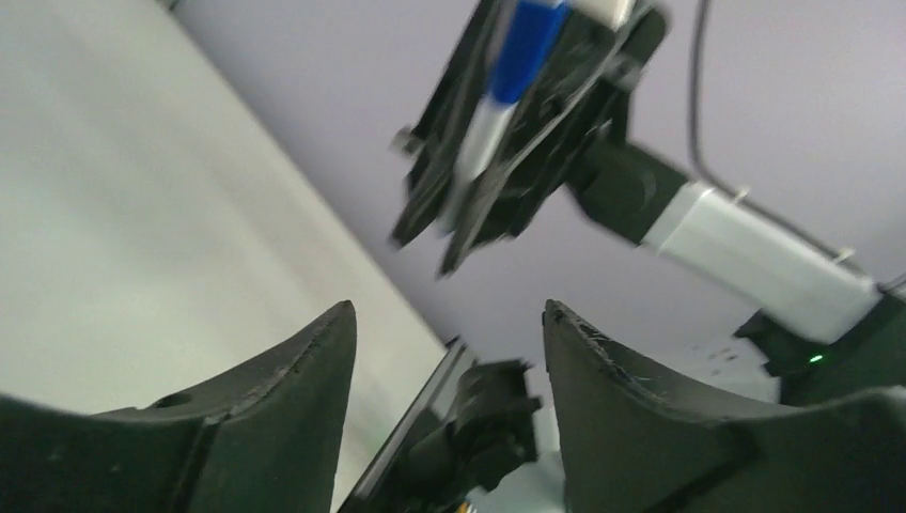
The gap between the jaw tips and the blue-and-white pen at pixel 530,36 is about 8.4 cm.
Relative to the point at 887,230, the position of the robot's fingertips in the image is lower.
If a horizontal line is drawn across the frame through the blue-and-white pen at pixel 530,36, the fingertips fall below it.
